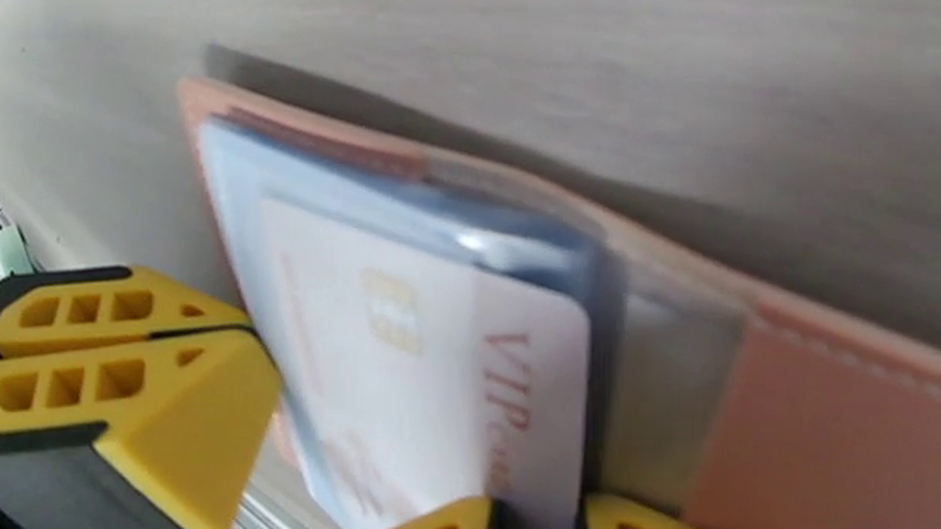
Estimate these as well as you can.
<question>To end up at the white card at column 412, row 387, should the card holder at column 894, row 417 be nudged left or right?</question>
<answer>left</answer>
<question>To end up at the white card at column 412, row 387, does the card holder at column 894, row 417 have to move farther from the camera or closer to it?</question>
<answer>farther</answer>
<question>I need the gripper to get closer to the card holder at column 894, row 417. In the image, should it go down or up?</question>
<answer>up</answer>
